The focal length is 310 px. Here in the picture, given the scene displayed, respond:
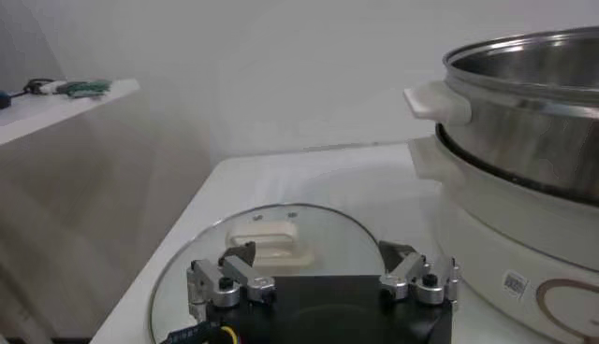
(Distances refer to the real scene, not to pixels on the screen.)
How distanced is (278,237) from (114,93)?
0.360 metres

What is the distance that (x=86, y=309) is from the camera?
1.037 metres

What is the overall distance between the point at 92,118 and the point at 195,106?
0.251 metres

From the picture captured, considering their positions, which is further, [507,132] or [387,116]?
[387,116]

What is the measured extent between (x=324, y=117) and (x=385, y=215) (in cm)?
28.4

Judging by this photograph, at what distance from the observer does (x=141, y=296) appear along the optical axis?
1.246 ft

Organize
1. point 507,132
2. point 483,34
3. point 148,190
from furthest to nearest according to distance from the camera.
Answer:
point 148,190
point 483,34
point 507,132

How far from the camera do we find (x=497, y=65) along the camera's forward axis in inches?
14.64

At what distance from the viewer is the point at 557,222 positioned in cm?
21.6

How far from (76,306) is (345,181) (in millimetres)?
1058

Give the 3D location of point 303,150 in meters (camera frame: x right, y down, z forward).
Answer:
(0.003, -0.054, 0.697)

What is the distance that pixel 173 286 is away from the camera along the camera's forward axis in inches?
15.17

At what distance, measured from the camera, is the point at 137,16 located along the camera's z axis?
1.938 ft

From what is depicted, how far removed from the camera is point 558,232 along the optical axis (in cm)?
21.9

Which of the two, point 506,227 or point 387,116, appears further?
point 387,116

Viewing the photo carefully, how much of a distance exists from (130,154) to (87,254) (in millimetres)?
407

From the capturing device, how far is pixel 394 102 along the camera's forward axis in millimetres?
634

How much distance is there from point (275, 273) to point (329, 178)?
25.4 centimetres

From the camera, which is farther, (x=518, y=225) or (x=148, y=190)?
(x=148, y=190)

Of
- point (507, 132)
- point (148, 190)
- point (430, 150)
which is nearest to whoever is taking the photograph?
point (507, 132)

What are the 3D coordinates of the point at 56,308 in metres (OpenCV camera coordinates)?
(-0.841, 0.458, 1.040)

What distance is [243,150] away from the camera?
0.714 metres

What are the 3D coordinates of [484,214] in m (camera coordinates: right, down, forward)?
(0.161, 0.035, 0.270)
